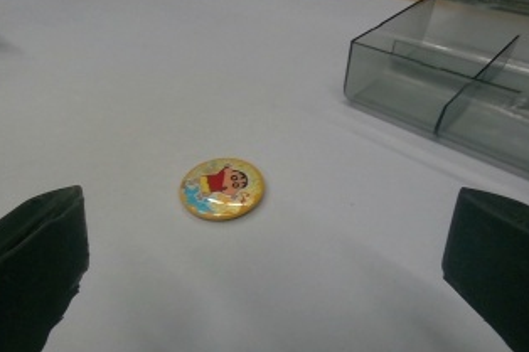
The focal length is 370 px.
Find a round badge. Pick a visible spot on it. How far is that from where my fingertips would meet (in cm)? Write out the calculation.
Where the fingertips would meet: pixel (255, 201), depth ≈ 11.2 cm
Round badge: pixel (223, 184), depth ≈ 19.1 cm
Forward = object depth - fingertip depth = 19.1 - 11.2 = 7.9 cm
Right of the fingertips ≈ -1.1 cm
Down from the fingertips ≈ -0.4 cm
Straight-line distance = √(forward² + right² + down²) = √(7.9² + (-1.1)² + (-0.4)²) = 8.0 cm
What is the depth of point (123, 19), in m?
0.385
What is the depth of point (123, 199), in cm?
19.4
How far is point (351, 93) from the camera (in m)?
0.237
